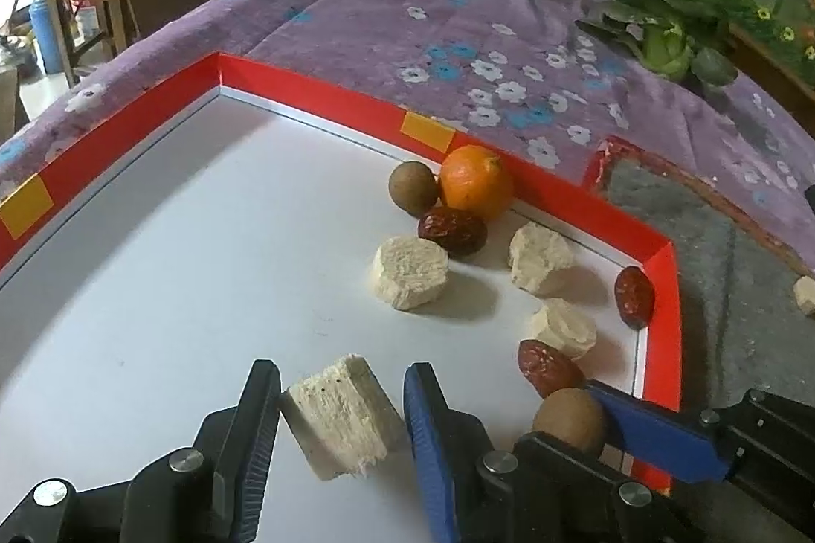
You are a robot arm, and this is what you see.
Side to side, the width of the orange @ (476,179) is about 3.2 centimeters.
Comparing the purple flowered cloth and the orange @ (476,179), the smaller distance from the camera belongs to the orange.
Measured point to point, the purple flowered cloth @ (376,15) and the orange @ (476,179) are 21.7 centimeters apart.
